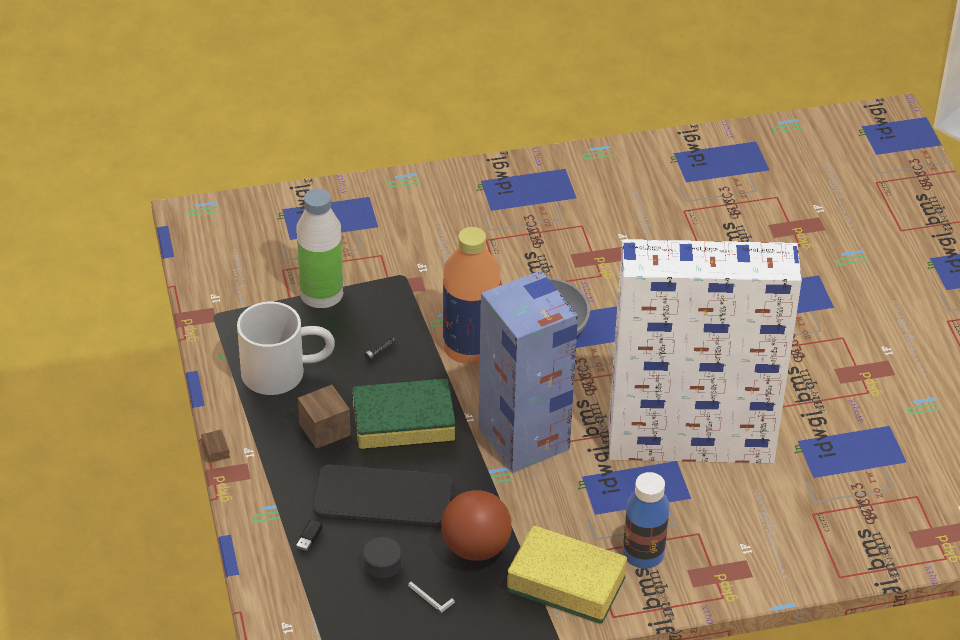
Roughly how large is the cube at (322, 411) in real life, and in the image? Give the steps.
True size ≈ 5.9 cm
Endpoints: (314, 391), (334, 441)
Apparent size = √((334 - 314)² + (441 - 391)²) = 54 px
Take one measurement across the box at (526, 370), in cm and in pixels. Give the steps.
True size ≈ 10.6 cm
Endpoints: (479, 370), (574, 372)
Apparent size = √((574 - 479)² + (372 - 370)²) = 95 px
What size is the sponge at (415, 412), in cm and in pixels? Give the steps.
True size ≈ 10.7 cm
Endpoints: (355, 417), (452, 409)
Apparent size = √((452 - 355)² + (417 - 409)²) = 97 px
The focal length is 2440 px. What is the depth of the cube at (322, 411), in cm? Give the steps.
Distance = focal length · true size / apparent size = 2440 · 5.9 / 54 = 266.6 cm
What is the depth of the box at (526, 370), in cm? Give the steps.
Distance = focal length · true size / apparent size = 2440 · 10.6 / 95 = 272.3 cm
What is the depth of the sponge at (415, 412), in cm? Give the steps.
Distance = focal length · true size / apparent size = 2440 · 10.7 / 97 = 269.2 cm
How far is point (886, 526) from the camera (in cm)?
261.8
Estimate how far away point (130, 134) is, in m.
4.15
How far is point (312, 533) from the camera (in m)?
2.59
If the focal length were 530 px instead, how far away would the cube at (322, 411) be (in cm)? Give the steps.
Distance = focal length · true size / apparent size = 530 · 5.9 / 54 = 57.9 cm
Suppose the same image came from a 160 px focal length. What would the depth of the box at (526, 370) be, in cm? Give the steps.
Distance = focal length · true size / apparent size = 160 · 10.6 / 95 = 17.9 cm
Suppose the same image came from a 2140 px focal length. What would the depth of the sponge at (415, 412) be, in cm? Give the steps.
Distance = focal length · true size / apparent size = 2140 · 10.7 / 97 = 236.1 cm
